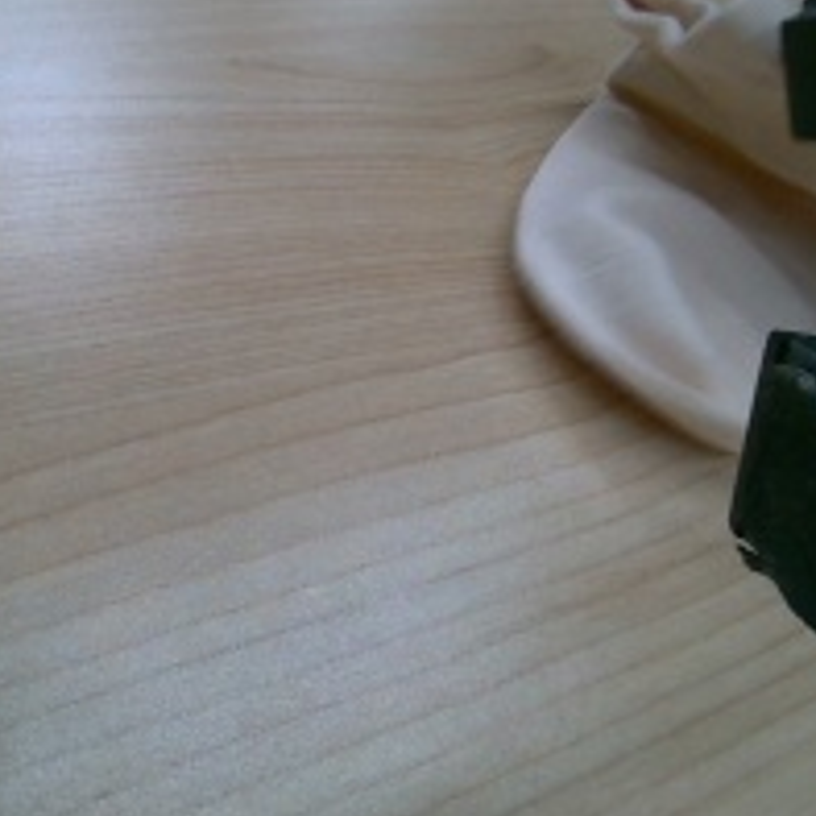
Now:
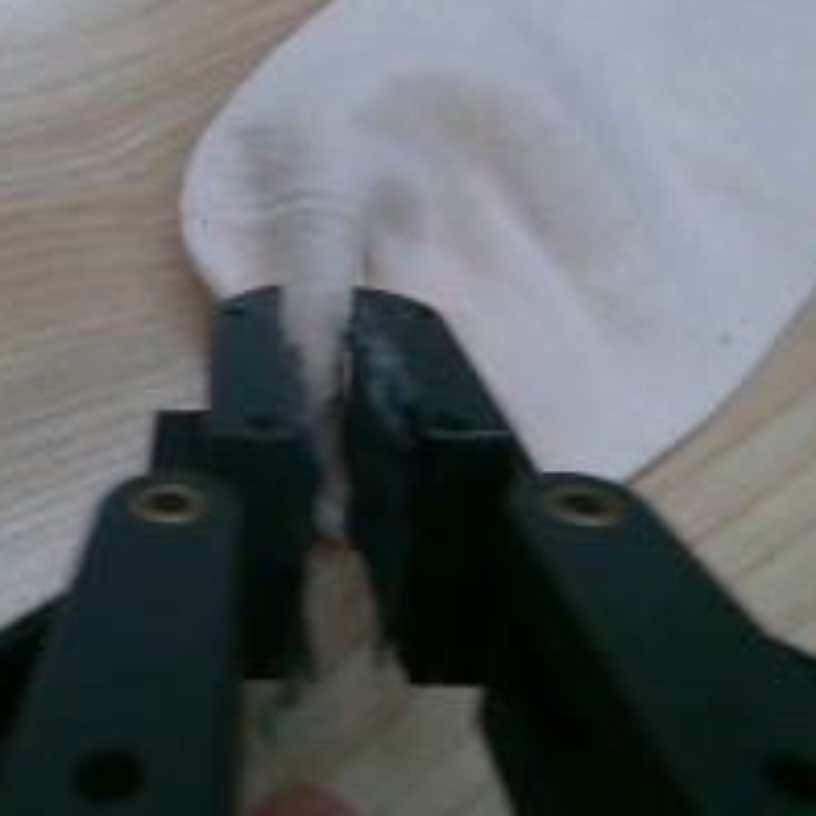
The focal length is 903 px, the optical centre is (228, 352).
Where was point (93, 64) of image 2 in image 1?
[451, 98]
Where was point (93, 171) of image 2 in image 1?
[462, 146]
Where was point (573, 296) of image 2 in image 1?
[754, 252]
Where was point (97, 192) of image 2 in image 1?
[466, 155]
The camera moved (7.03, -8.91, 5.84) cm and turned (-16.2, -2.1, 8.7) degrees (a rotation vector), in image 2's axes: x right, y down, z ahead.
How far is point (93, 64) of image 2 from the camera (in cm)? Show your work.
In image 1: (451, 98)
Lens distortion: small
Corrected for the turn = (451, 98) rotated by (16.2, 2.1, -8.7) degrees = (452, -255)
Shift in x = 452 - 93 = 359 px
Pixels from centre = 452 - 228 = 224 px
Depth = (focal length × move right - pixels from centre × move ahead) / shift = (903 × 7.03 - 224 × 5.84) / 359 = (6348.09 - 1308.16) / 359 = 5039.93 / 359 = 14.0 cm
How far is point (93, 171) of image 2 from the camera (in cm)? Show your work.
In image 1: (462, 146)
Lens distortion: small
Corrected for the turn = (462, 146) rotated by (16.2, 2.1, -8.7) degrees = (469, -195)
Shift in x = 469 - 93 = 376 px
Pixels from centre = 469 - 228 = 241 px
Depth = (focal length × move right - pixels from centre × move ahead) / shift = (903 × 7.03 - 241 × 5.84) / 376 = (6348.09 - 1407.44) / 376 = 4940.65 / 376 = 13.1 cm
